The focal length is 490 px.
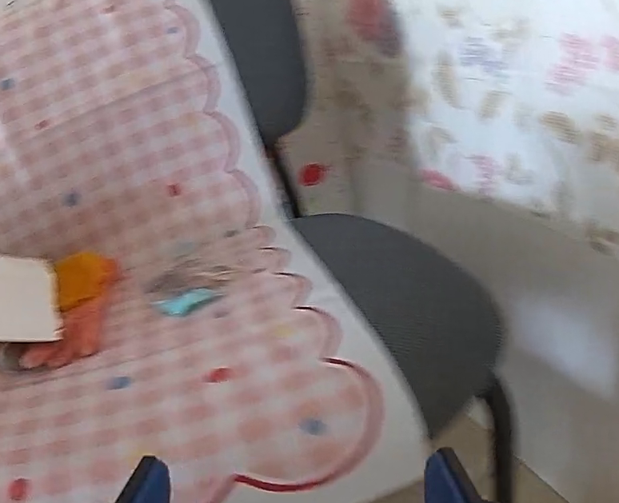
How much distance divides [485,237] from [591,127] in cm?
24.6

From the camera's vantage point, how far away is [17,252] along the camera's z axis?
0.506 metres

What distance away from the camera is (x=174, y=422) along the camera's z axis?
273mm

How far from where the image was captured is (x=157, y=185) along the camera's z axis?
0.538m

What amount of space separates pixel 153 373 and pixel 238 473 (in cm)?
11.7

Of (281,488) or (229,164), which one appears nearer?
(281,488)

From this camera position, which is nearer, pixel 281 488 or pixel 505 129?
pixel 281 488

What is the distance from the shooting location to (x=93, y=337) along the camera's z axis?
1.212 ft

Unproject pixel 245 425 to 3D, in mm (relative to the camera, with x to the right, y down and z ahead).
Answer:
(-36, 97, 261)

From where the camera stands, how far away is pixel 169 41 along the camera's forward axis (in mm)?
509

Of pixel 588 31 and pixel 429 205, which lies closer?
pixel 588 31

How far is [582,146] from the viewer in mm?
461

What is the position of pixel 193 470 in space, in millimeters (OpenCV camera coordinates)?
(-62, 115, 239)

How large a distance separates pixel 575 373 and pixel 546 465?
196 mm

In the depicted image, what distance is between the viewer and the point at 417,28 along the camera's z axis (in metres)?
0.625

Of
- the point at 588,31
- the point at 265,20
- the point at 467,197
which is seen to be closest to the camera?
the point at 588,31

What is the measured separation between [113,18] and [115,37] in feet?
0.088

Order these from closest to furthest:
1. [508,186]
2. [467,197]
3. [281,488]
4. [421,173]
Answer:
[281,488] → [508,186] → [467,197] → [421,173]

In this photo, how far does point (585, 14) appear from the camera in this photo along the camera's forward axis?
394mm

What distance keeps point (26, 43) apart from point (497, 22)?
0.533 metres

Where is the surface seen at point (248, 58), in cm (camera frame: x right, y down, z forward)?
(-6.7, -22.2, 52.9)

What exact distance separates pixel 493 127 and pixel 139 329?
0.469 m

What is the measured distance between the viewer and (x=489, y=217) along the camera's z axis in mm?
640
